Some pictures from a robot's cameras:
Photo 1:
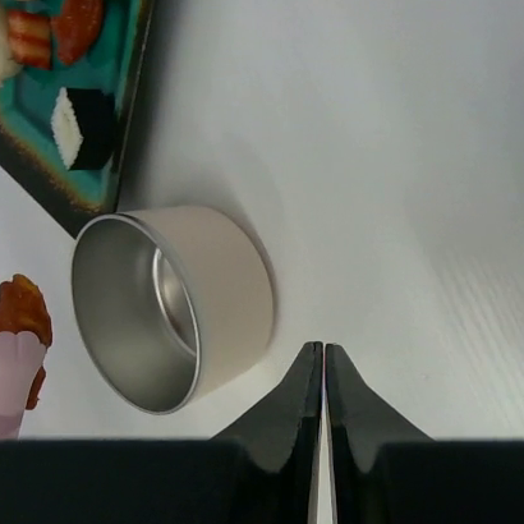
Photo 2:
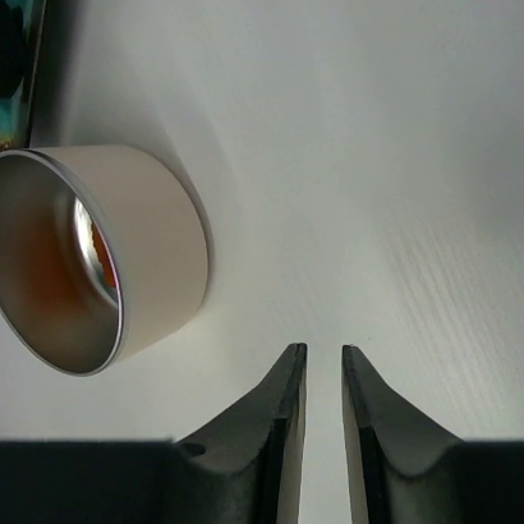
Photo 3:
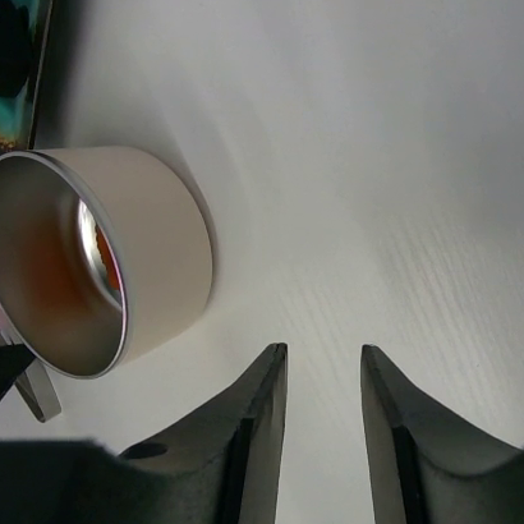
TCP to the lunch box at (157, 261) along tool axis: 0.080 m
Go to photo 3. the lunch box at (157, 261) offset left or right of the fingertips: 0.077 m left
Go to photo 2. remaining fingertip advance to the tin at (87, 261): 0.140 m
